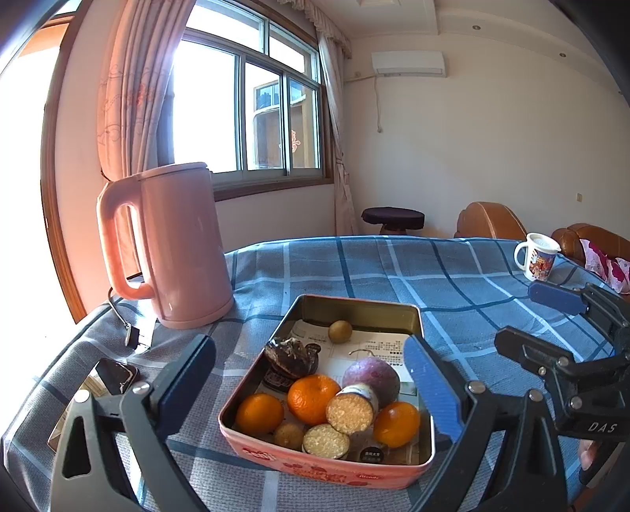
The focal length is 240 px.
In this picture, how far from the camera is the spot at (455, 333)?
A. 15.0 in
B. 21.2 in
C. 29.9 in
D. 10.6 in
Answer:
D. 10.6 in
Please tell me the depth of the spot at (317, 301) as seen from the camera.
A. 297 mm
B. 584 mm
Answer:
A. 297 mm
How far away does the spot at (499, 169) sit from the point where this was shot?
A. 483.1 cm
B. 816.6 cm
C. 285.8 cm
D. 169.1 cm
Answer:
D. 169.1 cm
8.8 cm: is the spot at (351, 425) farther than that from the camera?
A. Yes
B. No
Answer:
A. Yes
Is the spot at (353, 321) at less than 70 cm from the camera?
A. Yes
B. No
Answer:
A. Yes
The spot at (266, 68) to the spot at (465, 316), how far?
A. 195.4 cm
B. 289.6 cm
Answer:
A. 195.4 cm
